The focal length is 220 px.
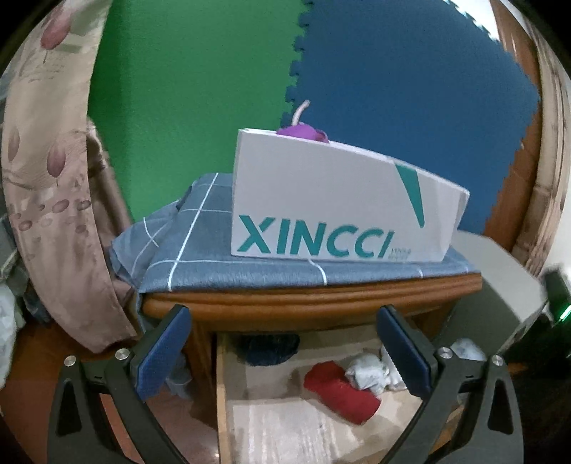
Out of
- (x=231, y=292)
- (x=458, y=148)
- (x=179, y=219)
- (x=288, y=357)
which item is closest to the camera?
(x=231, y=292)

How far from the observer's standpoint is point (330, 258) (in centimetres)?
22.5

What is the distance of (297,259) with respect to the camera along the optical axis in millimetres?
216

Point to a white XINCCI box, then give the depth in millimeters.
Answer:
[332,200], 191 millimeters

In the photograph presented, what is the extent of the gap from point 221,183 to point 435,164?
66.0 cm

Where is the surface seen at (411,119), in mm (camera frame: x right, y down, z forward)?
(375, -363, 495)

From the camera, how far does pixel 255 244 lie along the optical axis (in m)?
0.204

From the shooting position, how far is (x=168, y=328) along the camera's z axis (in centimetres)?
8.5

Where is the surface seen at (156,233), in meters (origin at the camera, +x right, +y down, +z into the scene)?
(-0.284, -0.019, 0.428)

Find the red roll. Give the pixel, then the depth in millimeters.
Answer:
[339,389], 257 millimeters

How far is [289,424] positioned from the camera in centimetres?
24.2

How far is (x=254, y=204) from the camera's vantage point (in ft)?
0.606

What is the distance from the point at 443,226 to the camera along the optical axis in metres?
0.229

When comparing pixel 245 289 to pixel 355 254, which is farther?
pixel 355 254

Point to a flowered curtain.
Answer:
(46, 178)

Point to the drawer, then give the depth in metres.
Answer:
(222, 393), 0.216 metres

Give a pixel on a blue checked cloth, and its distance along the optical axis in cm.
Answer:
(200, 257), 19.0 cm

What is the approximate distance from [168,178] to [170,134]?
12.5 centimetres

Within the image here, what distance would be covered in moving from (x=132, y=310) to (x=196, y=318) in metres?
0.459

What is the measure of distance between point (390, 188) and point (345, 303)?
0.382 feet

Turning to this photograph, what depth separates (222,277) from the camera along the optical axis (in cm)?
16.5

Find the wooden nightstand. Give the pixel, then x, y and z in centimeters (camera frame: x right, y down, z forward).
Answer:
(303, 303), at (1.7, 5.2, 18.1)

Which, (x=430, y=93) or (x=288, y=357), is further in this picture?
(x=430, y=93)
